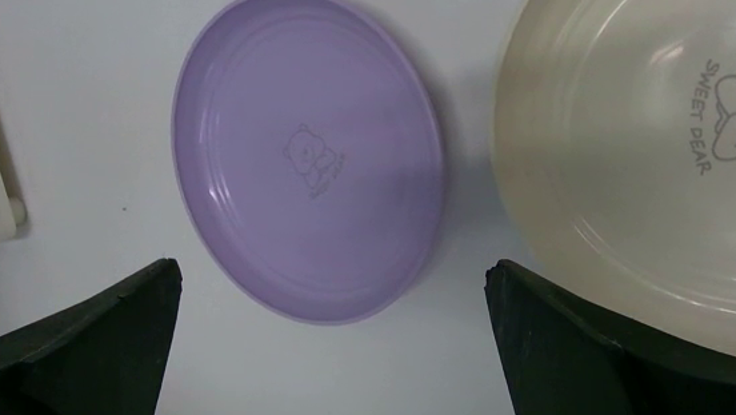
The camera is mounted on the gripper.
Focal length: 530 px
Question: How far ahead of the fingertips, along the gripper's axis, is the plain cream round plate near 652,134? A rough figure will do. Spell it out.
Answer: eight centimetres

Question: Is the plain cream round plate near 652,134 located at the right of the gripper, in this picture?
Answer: yes

